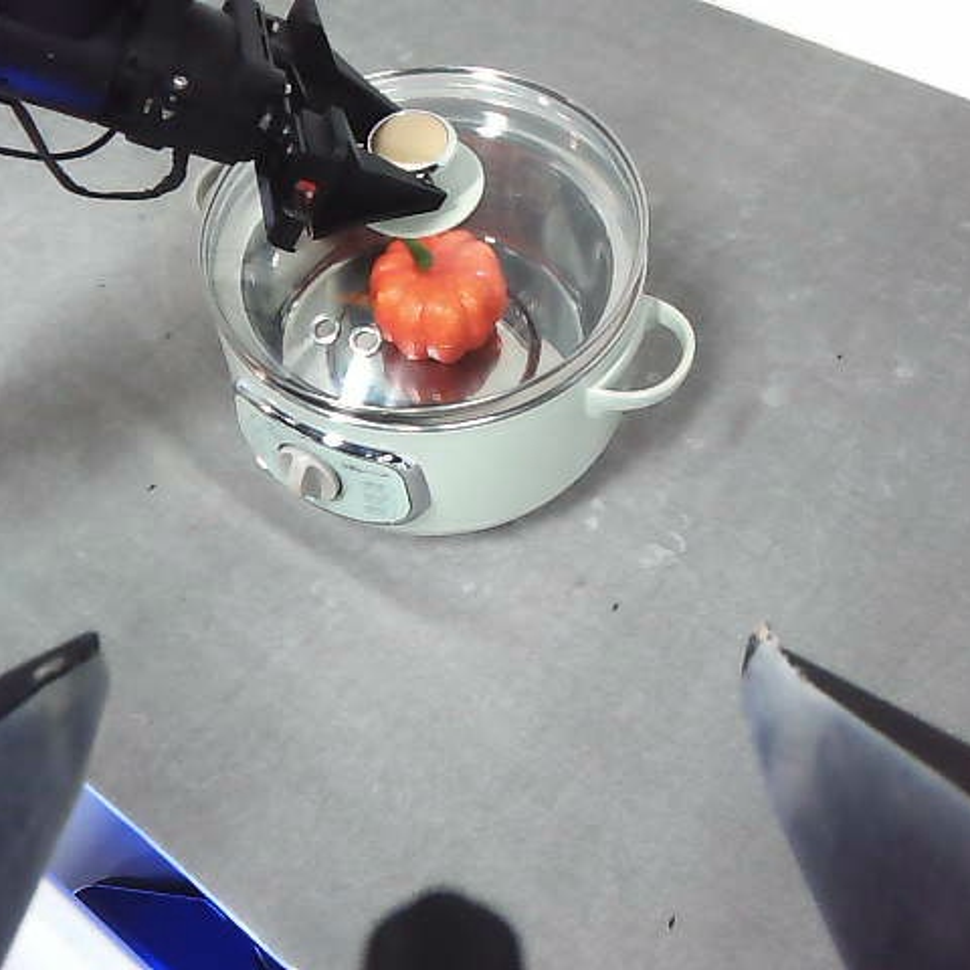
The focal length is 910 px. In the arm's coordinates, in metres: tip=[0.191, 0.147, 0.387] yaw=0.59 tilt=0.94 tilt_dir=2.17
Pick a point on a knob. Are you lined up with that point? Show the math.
Knob: at (306, 473)
Spot straight below the gripper: (427, 938)
Gap right in the picture ≈ -0.063 m
Gap up in the picture ≈ 0.207 m
Picture right, in the arm's axes = (cos(yaw), sin(yaw)) = (cos(0.59), sin(0.59)) = (0.831, 0.556)
Picture up, in the arm's axes = (-sin(yaw), cos(yaw)) = (-0.556, 0.831)
Move = gap right · picture right + gap up · picture up = -0.063 · (0.831, 0.556) + 0.207 · (-0.556, 0.831) = (-0.167, 0.137) m
Goal = tip + move = (0.191, 0.147) + (-0.167, 0.137) = (0.024, 0.284) m
Length of the move = √((-0.167)² + 0.137²) = 0.216 m
Lined up (within 0.02 m)? 0.216 ≥ 0.02, so no
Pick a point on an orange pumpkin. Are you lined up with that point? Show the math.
Orange pumpkin: at (437, 287)
Spot straight below the gripper: (427, 938)
Gap right in the picture ≈ 0.004 m
Gap up in the picture ≈ 0.317 m
Picture right, in the arm's axes = (cos(yaw), sin(yaw)) = (cos(0.59), sin(0.59)) = (0.831, 0.556)
Picture up, in the arm's axes = (-sin(yaw), cos(yaw)) = (-0.556, 0.831)
Move = gap right · picture right + gap up · picture up = 0.004 · (0.831, 0.556) + 0.317 · (-0.556, 0.831) = (-0.173, 0.266) m
Goal = tip + move = (0.191, 0.147) + (-0.173, 0.266) = (0.018, 0.413) m
Length of the move = √((-0.173)² + 0.266²) = 0.317 m
Lined up (within 0.02 m)? 0.317 ≥ 0.02, so no
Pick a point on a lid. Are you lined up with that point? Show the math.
Lid: at (558, 213)
Spot straight below the gripper: (427, 938)
Gap right in the picture ≈ 0.075 m
Gap up in the picture ≈ 0.367 m
Picture right, in the arm's axes = (cos(yaw), sin(yaw)) = (cos(0.59), sin(0.59)) = (0.831, 0.556)
Picture up, in the arm's axes = (-sin(yaw), cos(yaw)) = (-0.556, 0.831)
Move = gap right · picture right + gap up · picture up = 0.075 · (0.831, 0.556) + 0.367 · (-0.556, 0.831) = (-0.142, 0.347) m
Goal = tip + move = (0.191, 0.147) + (-0.142, 0.347) = (0.049, 0.494) m
Length of the move = √((-0.142)² + 0.347²) = 0.375 m
Lined up (within 0.02 m)? 0.375 ≥ 0.02, so no
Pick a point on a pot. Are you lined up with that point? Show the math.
Pot: at (405, 445)
Spot straight below the gripper: (427, 938)
Gap right in the picture ≈ -0.012 m
Gap up in the picture ≈ 0.207 m
Picture right, in the arm's axes = (cos(yaw), sin(yaw)) = (cos(0.59), sin(0.59)) = (0.831, 0.556)
Picture up, in the arm's axes = (-sin(yaw), cos(yaw)) = (-0.556, 0.831)
Move = gap right · picture right + gap up · picture up = -0.012 · (0.831, 0.556) + 0.207 · (-0.556, 0.831) = (-0.125, 0.165) m
Goal = tip + move = (0.191, 0.147) + (-0.125, 0.165) = (0.066, 0.312) m
Length of the move = √((-0.125)² + 0.165²) = 0.207 m
Lined up (within 0.02 m)? 0.207 ≥ 0.02, so no
